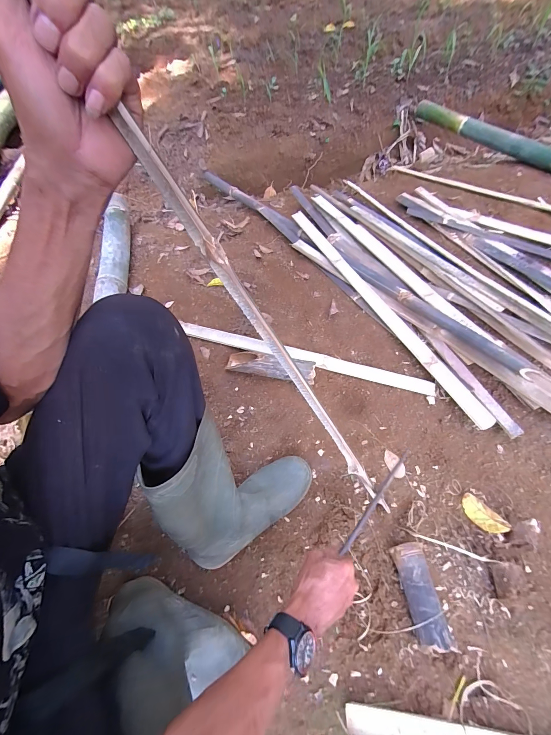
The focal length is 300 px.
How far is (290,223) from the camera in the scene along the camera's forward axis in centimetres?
100.6

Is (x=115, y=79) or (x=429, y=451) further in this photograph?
(x=429, y=451)

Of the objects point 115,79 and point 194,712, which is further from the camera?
point 194,712

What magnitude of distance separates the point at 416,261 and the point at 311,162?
0.950 m

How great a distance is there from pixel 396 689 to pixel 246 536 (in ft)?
1.028

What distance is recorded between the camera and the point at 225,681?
29.1cm

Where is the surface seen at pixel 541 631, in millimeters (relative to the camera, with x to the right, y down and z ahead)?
(423, 421, 482)

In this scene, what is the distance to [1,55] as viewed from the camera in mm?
166

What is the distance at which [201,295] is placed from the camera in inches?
35.17

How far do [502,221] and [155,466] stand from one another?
120.6 centimetres

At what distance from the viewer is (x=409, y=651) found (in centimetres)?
47.7

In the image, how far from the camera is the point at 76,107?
7.63 inches

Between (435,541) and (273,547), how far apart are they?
0.293m

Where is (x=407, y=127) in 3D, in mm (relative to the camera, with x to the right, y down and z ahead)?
(658, -1195, 1507)

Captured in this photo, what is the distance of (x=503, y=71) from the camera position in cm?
160.7

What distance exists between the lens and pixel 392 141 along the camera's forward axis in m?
1.524

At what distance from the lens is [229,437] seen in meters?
0.694

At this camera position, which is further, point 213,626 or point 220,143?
point 220,143

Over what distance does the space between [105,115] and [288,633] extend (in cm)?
49.8

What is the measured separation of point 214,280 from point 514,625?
0.973 m

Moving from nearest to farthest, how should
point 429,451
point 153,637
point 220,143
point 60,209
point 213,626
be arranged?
point 60,209 → point 153,637 → point 213,626 → point 429,451 → point 220,143

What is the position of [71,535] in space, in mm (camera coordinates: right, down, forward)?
(-213, 175, 317)

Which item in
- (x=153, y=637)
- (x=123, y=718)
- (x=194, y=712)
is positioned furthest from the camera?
(x=153, y=637)
